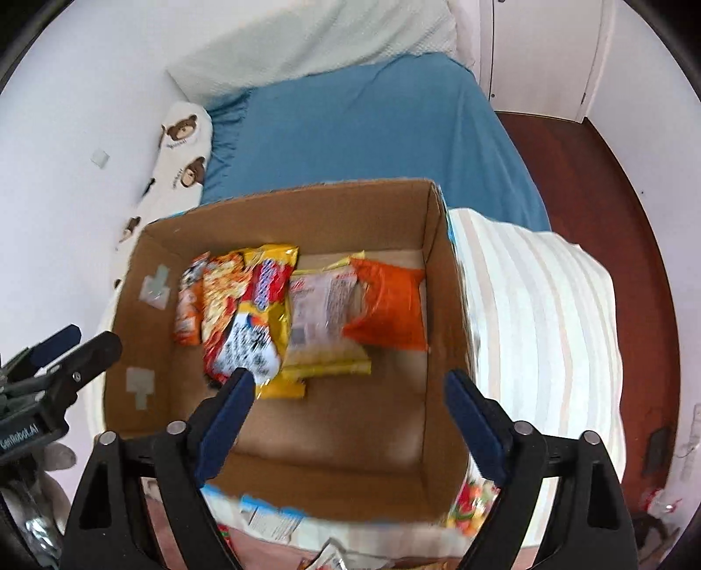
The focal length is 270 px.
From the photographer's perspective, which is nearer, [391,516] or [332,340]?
[391,516]

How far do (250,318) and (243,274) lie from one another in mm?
52

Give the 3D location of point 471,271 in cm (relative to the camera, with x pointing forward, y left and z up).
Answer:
(28.5, -14.0, 3.4)

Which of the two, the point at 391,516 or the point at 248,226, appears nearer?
the point at 391,516

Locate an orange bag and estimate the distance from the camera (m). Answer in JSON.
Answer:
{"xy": [390, 307], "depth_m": 0.226}

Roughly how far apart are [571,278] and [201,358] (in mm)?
476

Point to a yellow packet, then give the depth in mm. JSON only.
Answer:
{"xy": [267, 316], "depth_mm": 239}

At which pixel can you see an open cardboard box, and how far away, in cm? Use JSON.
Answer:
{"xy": [443, 307], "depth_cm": 19.6}

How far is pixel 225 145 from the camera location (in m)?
0.982

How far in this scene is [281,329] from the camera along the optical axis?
0.816ft

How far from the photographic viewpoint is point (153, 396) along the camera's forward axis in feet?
0.835

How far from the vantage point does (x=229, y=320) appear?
0.799ft

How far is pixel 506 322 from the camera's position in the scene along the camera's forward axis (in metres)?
0.255

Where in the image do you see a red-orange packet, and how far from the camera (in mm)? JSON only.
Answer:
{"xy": [224, 298], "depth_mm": 254}

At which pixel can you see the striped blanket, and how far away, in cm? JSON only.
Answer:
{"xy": [539, 316], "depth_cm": 25.1}

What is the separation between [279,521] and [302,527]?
0.026 metres

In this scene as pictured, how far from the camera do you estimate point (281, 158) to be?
2.799 ft

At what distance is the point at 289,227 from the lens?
0.246 m

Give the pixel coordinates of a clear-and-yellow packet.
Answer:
(324, 320)

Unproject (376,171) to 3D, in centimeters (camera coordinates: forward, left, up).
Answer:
(71.0, -7.7, 37.4)

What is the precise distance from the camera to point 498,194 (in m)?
0.573

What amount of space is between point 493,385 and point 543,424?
8.7cm

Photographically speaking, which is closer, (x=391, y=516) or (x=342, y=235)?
(x=391, y=516)
